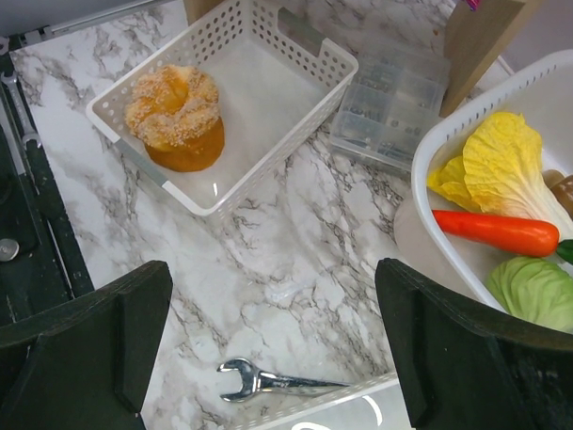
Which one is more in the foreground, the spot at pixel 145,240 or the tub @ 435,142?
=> I'd say the tub @ 435,142.
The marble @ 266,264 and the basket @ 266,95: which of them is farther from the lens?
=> The basket is farther.
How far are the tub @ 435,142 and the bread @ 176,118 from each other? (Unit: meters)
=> Around 0.294 m, point to point.
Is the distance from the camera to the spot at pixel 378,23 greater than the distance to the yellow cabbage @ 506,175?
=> yes
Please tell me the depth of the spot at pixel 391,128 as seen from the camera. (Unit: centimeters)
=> The camera is 51.0 cm from the spot at pixel 391,128.
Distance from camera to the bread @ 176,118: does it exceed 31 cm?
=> yes
